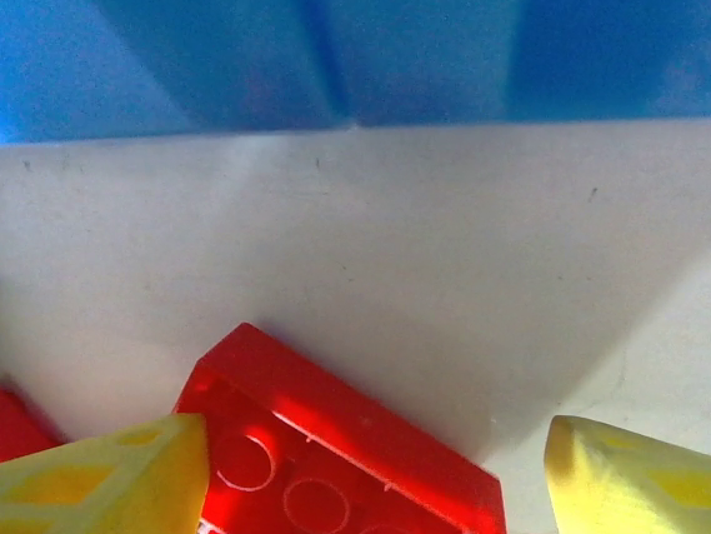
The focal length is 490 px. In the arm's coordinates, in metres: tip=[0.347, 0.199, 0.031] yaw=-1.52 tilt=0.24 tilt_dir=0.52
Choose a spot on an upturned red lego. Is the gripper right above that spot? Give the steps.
Upturned red lego: at (338, 450)
Going straight down, the gripper lands at: (379, 438)
Offset right in the image ≈ -0.007 m
Offset up in the image ≈ 0.003 m
Image right, in the arm's axes = (cos(yaw), sin(yaw)) = (cos(-1.52), sin(-1.52)) = (0.051, -0.999)
Image up, in the arm's axes = (-sin(yaw), cos(yaw)) = (0.999, 0.051)
Move = offset right * image right + offset up * image up = -0.007 * (0.051, -0.999) + 0.003 * (0.999, 0.051) = (0.003, 0.007) m
Target = tip + move = (0.347, 0.199) + (0.003, 0.007) = (0.350, 0.206) m
Distance to move = sqrt(0.003^2 + 0.007^2) = 0.008 m
Lined up (within 0.02 m)? 0.008 < 0.02, so yes
